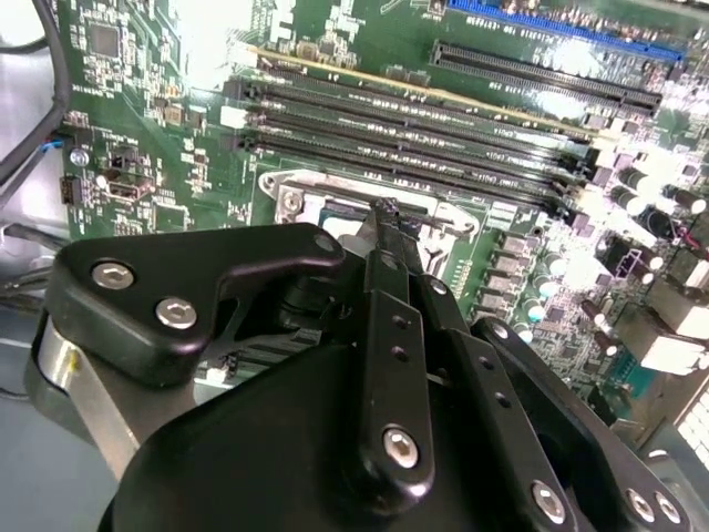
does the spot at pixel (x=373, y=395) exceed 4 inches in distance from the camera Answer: No
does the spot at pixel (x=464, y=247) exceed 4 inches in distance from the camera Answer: Yes
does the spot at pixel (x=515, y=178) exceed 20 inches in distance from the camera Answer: No
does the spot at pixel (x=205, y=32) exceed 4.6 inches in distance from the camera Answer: Yes
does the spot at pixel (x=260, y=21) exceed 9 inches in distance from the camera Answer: No
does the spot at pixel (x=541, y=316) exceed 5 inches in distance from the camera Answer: Yes
